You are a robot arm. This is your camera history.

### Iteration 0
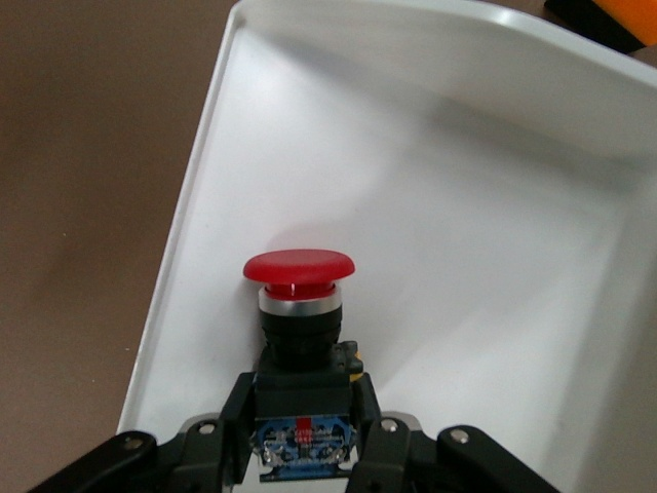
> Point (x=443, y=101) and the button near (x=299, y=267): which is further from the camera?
point (x=443, y=101)

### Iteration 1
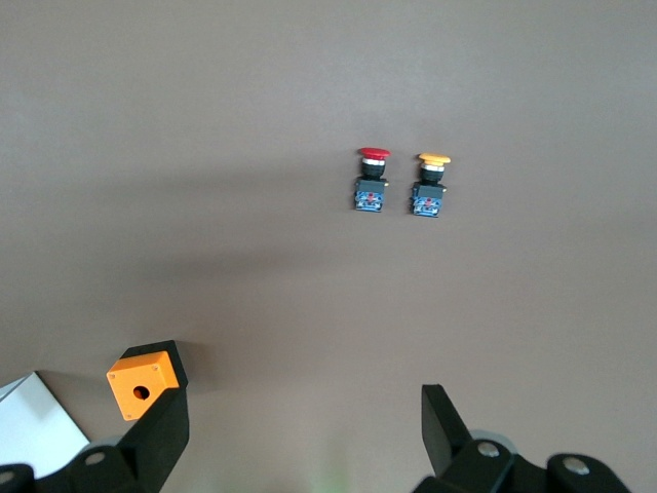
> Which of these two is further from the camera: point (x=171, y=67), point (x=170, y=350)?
point (x=170, y=350)
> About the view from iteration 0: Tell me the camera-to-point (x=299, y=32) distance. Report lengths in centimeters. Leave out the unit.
14.2
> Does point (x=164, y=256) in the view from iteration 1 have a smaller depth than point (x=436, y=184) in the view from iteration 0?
No.
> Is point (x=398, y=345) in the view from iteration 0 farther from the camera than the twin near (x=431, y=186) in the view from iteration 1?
No.
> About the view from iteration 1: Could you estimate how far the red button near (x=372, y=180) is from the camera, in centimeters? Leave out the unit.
49.7
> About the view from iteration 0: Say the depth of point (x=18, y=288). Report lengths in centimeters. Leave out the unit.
28.8
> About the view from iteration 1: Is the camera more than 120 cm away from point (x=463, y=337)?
No.
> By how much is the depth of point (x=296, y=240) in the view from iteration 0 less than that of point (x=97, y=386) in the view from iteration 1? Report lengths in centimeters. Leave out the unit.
43.3
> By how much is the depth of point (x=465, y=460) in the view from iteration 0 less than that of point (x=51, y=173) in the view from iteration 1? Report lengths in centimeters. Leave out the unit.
40.6
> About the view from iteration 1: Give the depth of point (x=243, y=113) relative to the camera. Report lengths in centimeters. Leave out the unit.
49.3
